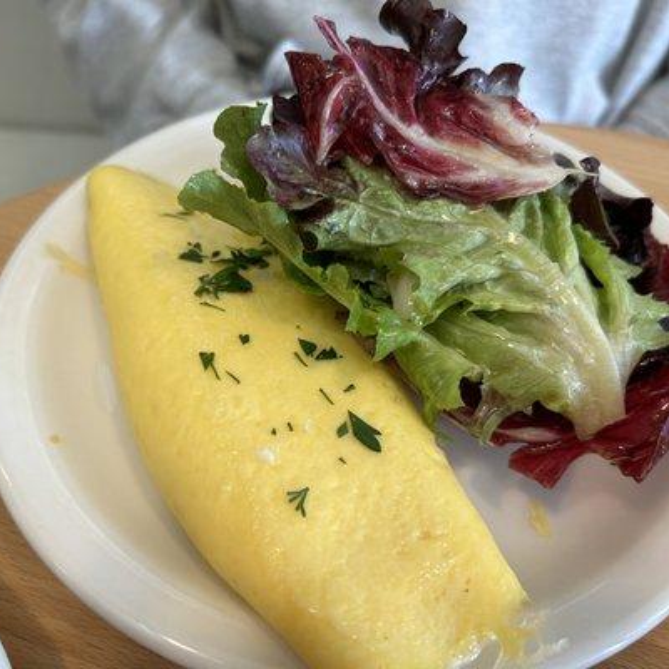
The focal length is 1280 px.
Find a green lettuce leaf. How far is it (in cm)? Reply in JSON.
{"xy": [455, 285], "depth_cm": 39.9}
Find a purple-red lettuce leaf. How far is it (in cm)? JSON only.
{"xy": [646, 387], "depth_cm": 41.2}
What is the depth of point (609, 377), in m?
0.41
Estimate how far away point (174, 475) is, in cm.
38.2
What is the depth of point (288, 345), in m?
0.40
